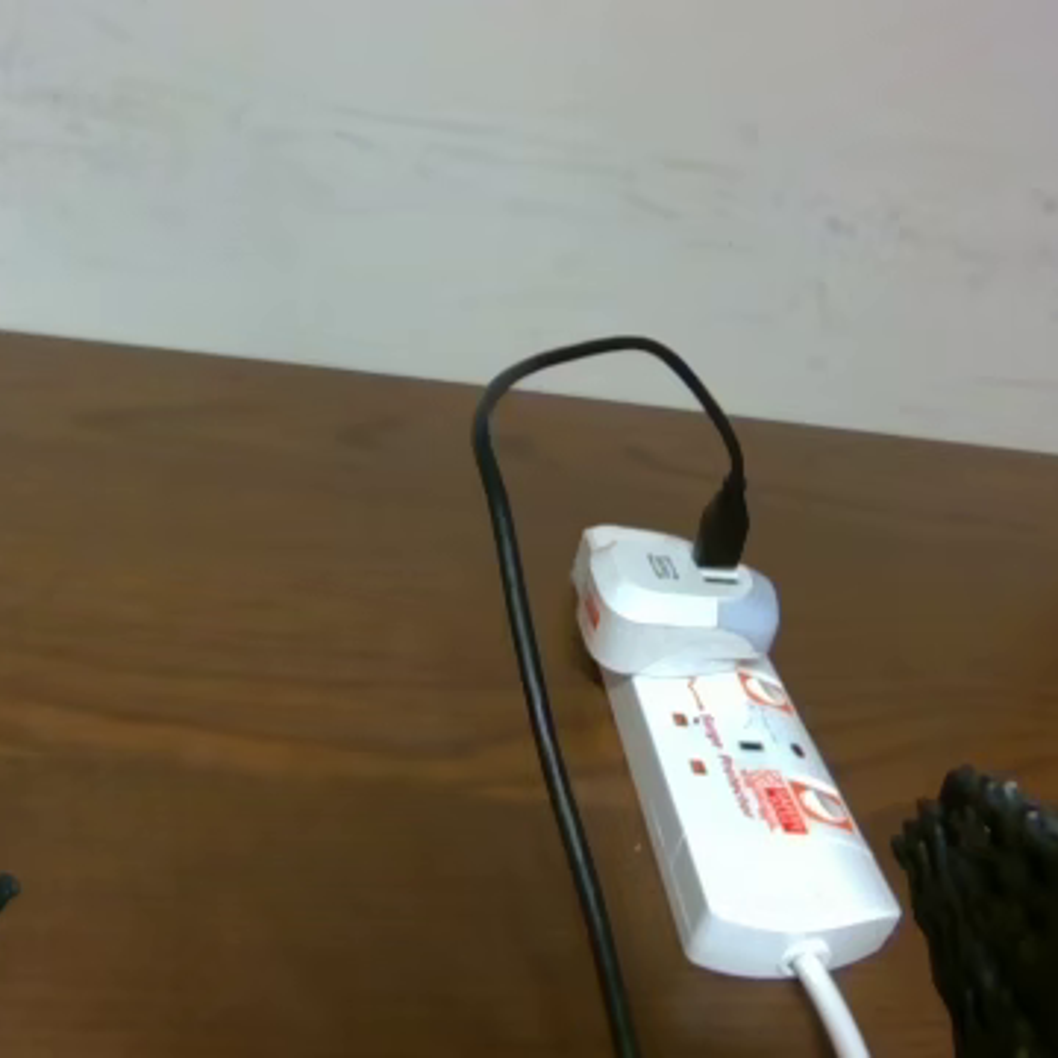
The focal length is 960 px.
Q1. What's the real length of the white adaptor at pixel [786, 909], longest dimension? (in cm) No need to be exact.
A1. ~17 cm

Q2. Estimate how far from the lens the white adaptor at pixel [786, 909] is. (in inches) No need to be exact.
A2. ~11 in

